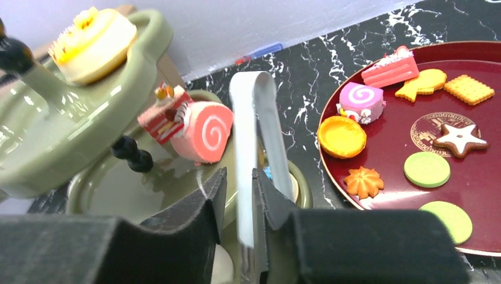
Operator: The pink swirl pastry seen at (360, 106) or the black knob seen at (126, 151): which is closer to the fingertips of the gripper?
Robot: The black knob.
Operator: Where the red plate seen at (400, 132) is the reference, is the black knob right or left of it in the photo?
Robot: Left.
